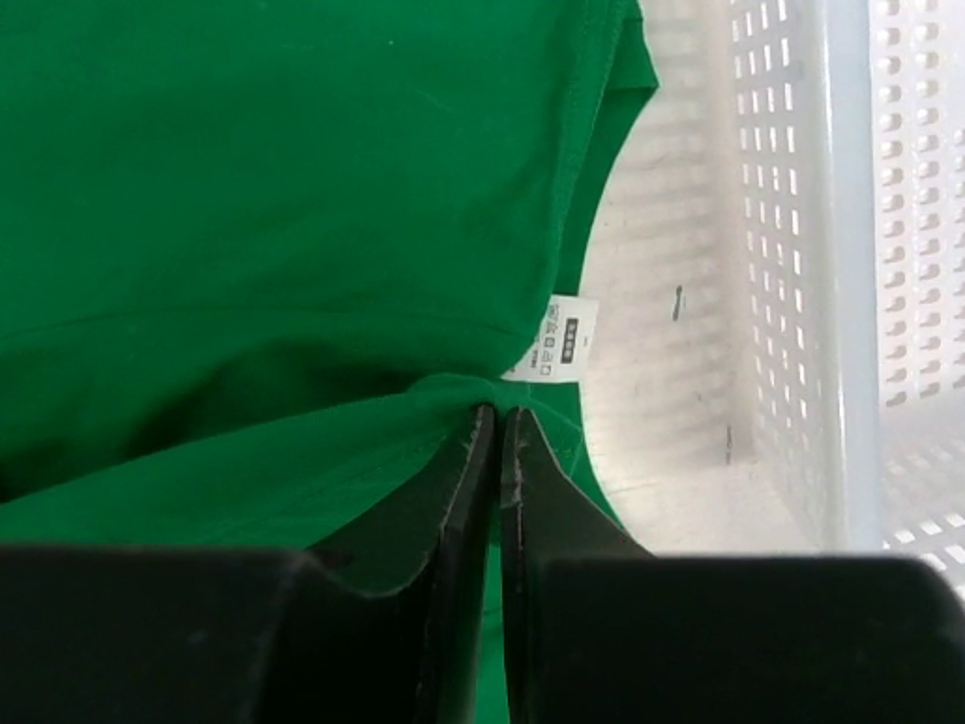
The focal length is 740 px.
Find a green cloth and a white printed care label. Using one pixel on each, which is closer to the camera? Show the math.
Green cloth: pixel (261, 216), depth ≈ 21.1 cm
White printed care label: pixel (557, 357), depth ≈ 24.3 cm
Depths: 21.1 < 24.3
Closer: green cloth
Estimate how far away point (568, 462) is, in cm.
25.1
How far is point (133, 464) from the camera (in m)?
0.201
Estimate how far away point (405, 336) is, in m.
0.225
